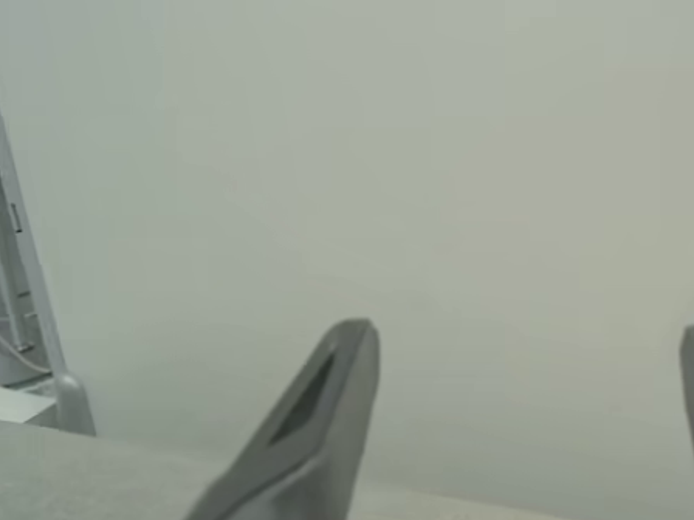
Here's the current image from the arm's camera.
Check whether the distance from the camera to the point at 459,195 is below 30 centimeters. nope
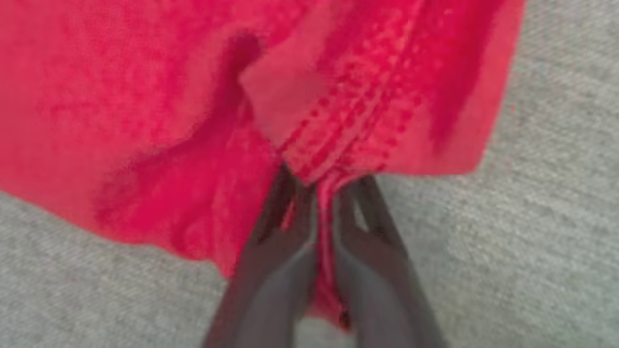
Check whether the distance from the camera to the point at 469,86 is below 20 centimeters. yep
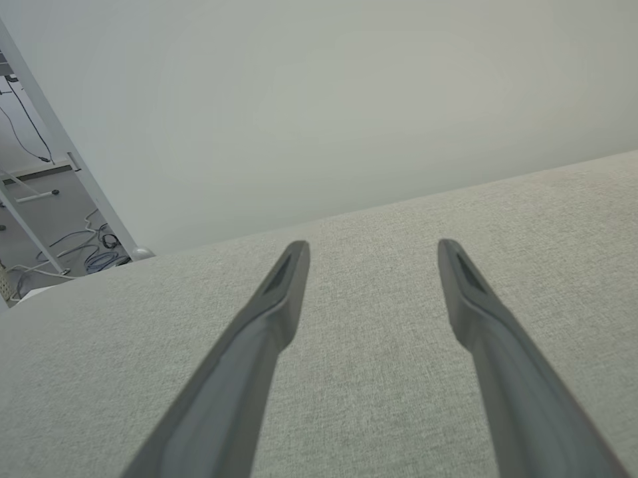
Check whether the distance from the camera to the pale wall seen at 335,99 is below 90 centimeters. yep
